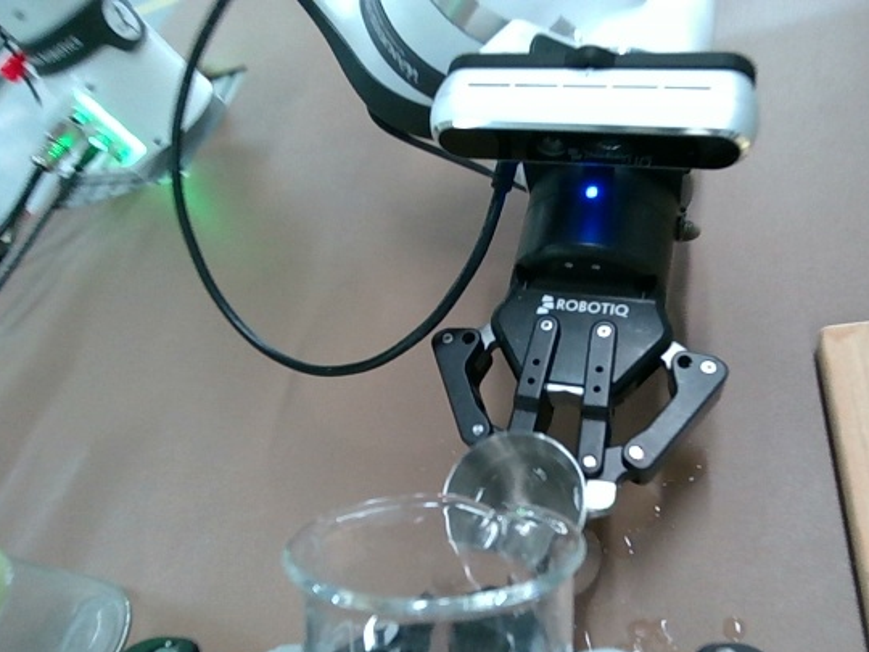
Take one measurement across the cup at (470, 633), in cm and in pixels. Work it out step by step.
Actual size ≈ 4.8 cm
Opposite edges: (304, 633), (570, 633)
Size in the image = 570 - 304 = 266 px
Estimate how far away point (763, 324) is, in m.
0.35
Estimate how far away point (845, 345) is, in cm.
31.0
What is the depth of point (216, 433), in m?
0.47
